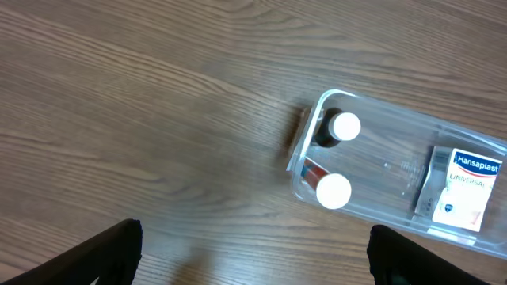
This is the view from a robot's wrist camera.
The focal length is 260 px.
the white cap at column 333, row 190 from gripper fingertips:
171 mm.
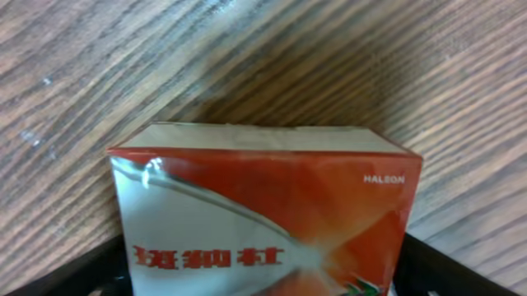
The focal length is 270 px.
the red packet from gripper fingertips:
38 mm.
